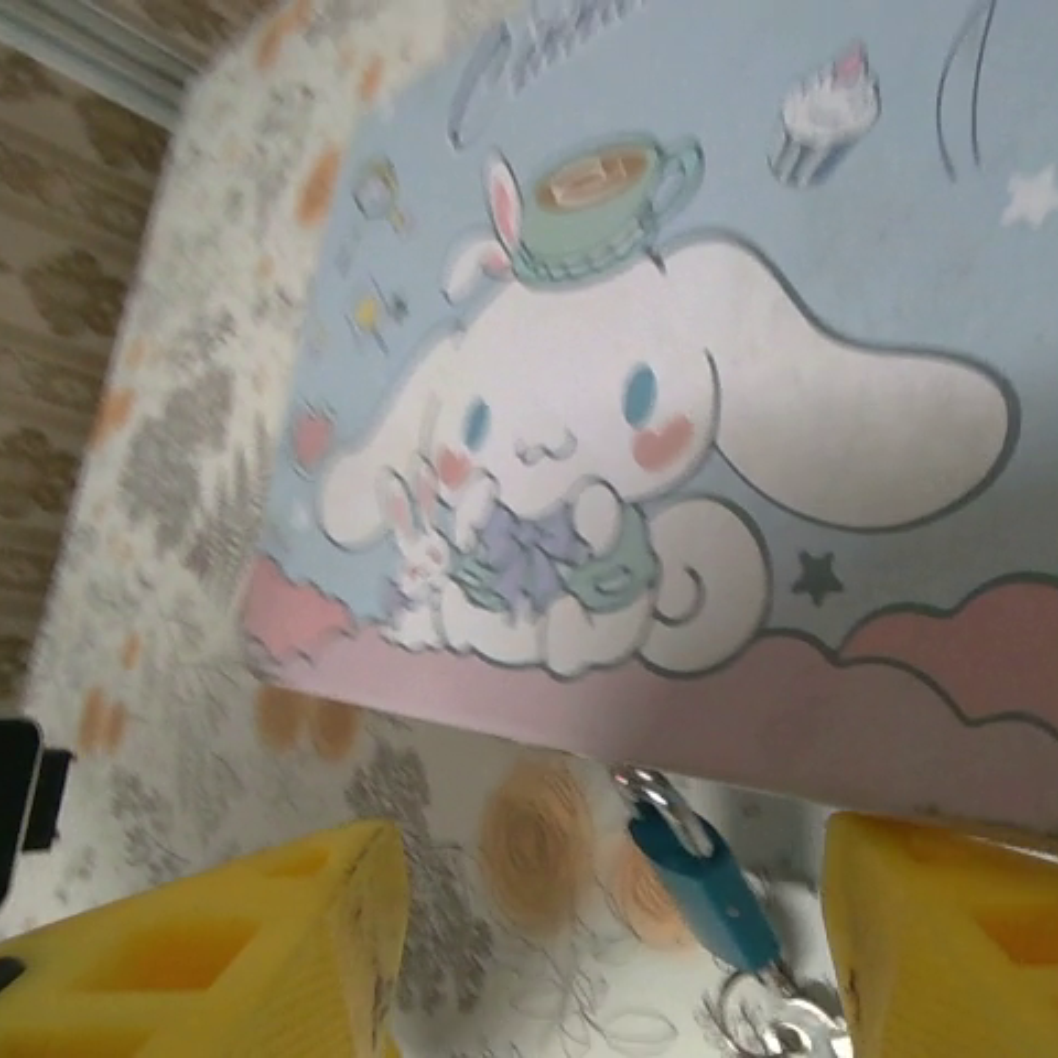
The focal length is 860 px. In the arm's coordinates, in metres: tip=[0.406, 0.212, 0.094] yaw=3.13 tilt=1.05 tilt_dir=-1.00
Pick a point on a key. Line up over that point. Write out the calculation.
Key: pixel (774, 1021)
Where the gripper would land: (645, 856)
Error right in the picture ≈ -0.035 m (measured parallel to the ground, though from here the point appears right of the landing spot)
Error up in the picture ≈ -0.029 m
Picture right, in the arm's axes = (cos(yaw), sin(yaw)) = (cos(3.13), sin(3.13)) = (-1.000, 0.012)
Picture up, in the arm's axes = (-sin(yaw), cos(yaw)) = (-0.012, -1.000)
Move = error right * picture right + error up * picture up = -0.035 * (-1.000, 0.012) + (-0.029) * (-0.012, -1.000) = (0.035, 0.029) m
New position = tip + move = (0.406, 0.212) + (0.035, 0.029) = (0.441, 0.241) m
Distance to move = sqrt(0.035^2 + 0.029^2) = 0.045 m
Lined up to begin with (within 0.02 m)? 0.045 >= 0.02, so no
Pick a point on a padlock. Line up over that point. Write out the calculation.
Padlock: pixel (697, 882)
Where the gripper would land: (645, 856)
Error right in the picture ≈ -0.024 m (measured parallel to the ground, though from here the point appears right of the landing spot)
Error up in the picture ≈ -0.004 m
Picture right, in the arm's axes = (cos(yaw), sin(yaw)) = (cos(3.13), sin(3.13)) = (-1.000, 0.012)
Picture up, in the arm's axes = (-sin(yaw), cos(yaw)) = (-0.012, -1.000)
Move = error right * picture right + error up * picture up = -0.024 * (-1.000, 0.012) + (-0.004) * (-0.012, -1.000) = (0.024, 0.004) m
New position = tip + move = (0.406, 0.212) + (0.024, 0.004) = (0.430, 0.216) m
Distance to move = sqrt(0.024^2 + 0.004^2) = 0.024 m
Lined up to begin with (within 0.02 m)? 0.024 >= 0.02, so no
